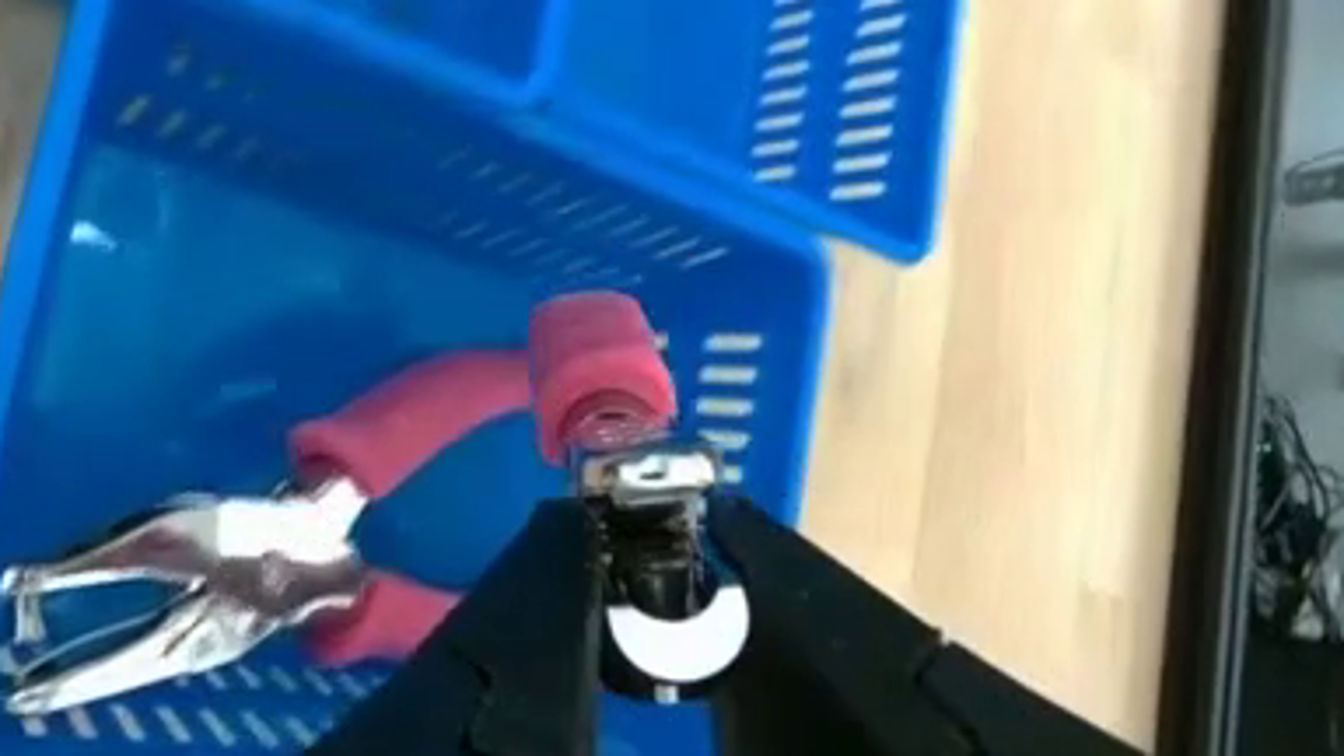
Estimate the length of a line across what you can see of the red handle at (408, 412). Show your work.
Physical span ≈ 1.5 cm
Edge pixels: (392, 381), (433, 458)
Apparent span = sqrt((433 - 392)^2 + (458 - 381)^2) = 87 px
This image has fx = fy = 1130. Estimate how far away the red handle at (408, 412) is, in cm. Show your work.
Distance = focal length * physical span / apparent span = 1130 * 1.5 / 87 = 19.5 cm
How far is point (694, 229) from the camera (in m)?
0.222
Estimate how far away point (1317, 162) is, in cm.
261.1
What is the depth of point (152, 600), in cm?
16.9
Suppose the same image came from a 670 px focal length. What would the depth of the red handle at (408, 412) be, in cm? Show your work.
Distance = focal length * physical span / apparent span = 670 * 1.5 / 87 = 11.6 cm
